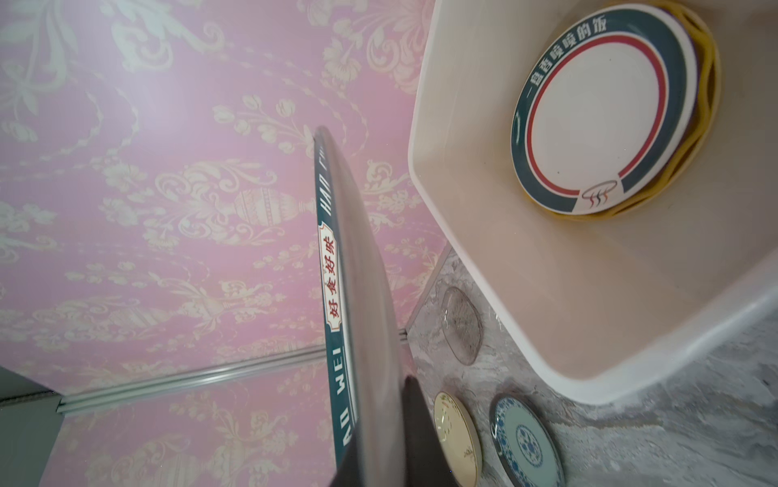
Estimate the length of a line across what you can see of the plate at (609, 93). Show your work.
True size ≈ 16.8 cm
Edge pixels: (530, 72), (677, 145)
Size in the image = sqrt((677 - 530)^2 + (145 - 72)^2) = 164 px
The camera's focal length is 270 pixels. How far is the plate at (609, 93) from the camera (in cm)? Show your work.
Distance from the camera = focal length * true size / size in the image = 270 * 16.8 / 164 = 27.7 cm
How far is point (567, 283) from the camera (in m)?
0.251
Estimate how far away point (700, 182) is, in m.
0.234
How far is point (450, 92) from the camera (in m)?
0.344
